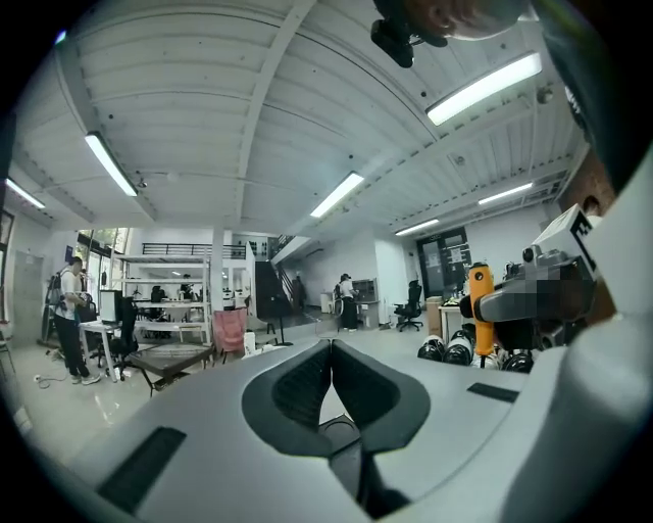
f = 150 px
From the viewpoint, the point at (337, 167) is farther than the point at (322, 132) by approximately 0.6 metres.
The camera sees the point at (206, 196) at a depth of 2.2 metres.
Checking the point at (433, 204) against the point at (358, 254), the one with less depth is the point at (433, 204).
In this image, the depth of the point at (433, 269) is roughly 4.9 metres.
The point at (433, 258) sits 4.9 metres from the camera.
A string stretched from the point at (337, 167) to the point at (433, 204) would measure 2.8 metres.
distance from the point at (322, 132) to the point at (358, 254) is roughly 3.4 metres
